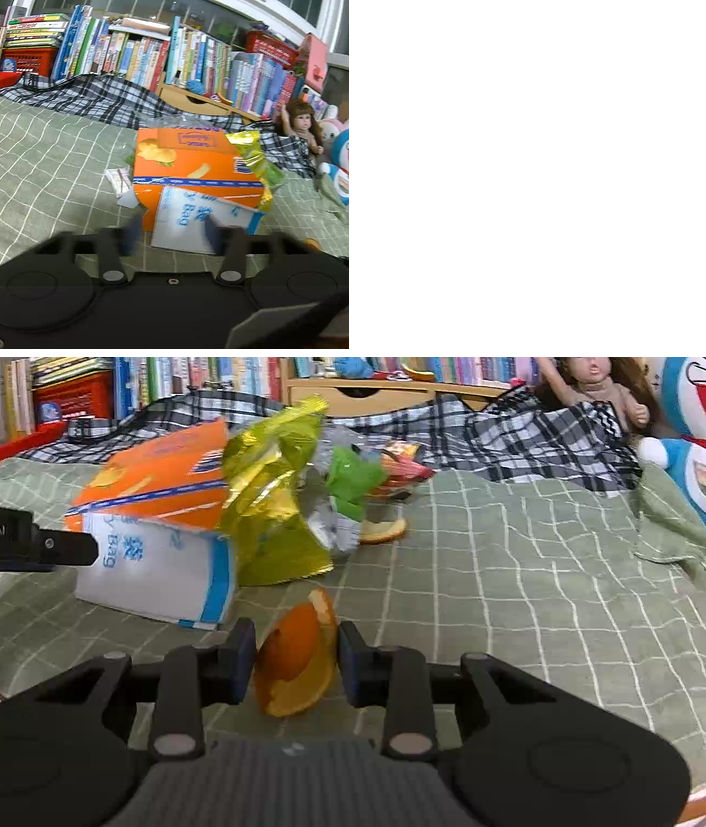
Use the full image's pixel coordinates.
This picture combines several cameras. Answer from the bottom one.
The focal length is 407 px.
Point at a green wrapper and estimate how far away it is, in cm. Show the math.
Position in the image: (348, 481)
Edge pixels: (335, 509), (363, 458)
Size in pixels = √((363 - 335)² + (509 - 458)²) = 58 px
True size ≈ 3.9 cm
Depth = focal length · true size / size in pixels = 407 · 3.9 / 58 = 27.4 cm
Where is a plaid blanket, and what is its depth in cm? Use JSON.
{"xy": [489, 441], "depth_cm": 55.1}
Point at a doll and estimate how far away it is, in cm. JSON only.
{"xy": [592, 370], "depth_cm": 40.7}
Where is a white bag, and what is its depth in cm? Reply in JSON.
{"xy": [158, 565], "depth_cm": 22.7}
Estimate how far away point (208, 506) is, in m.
0.224
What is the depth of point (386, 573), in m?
0.260
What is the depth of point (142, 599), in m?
0.227
